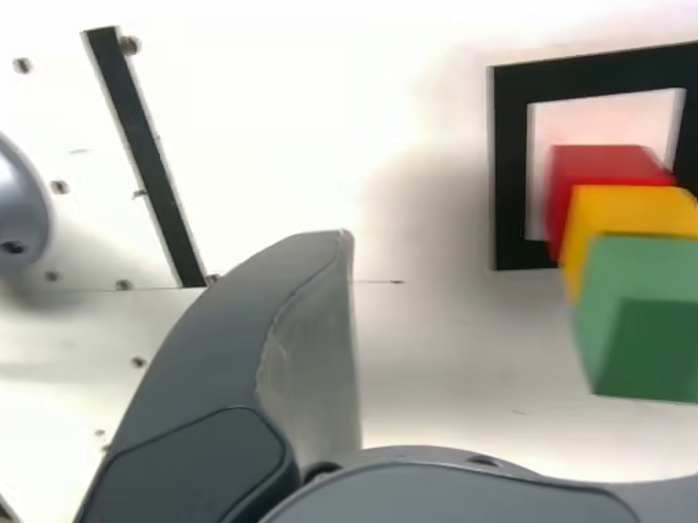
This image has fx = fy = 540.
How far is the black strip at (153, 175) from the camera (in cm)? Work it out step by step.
Physical size ≈ 14.8 cm
Edges: (99, 29), (195, 287)
Size in the image = √((195 - 99)² + (287 - 29)²) = 275 px
Depth = focal length × physical size / size in the image = 540 × 14.8 / 275 = 29.1 cm
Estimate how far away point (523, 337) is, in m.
0.311
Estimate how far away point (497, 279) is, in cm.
29.3
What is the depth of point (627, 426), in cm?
33.5
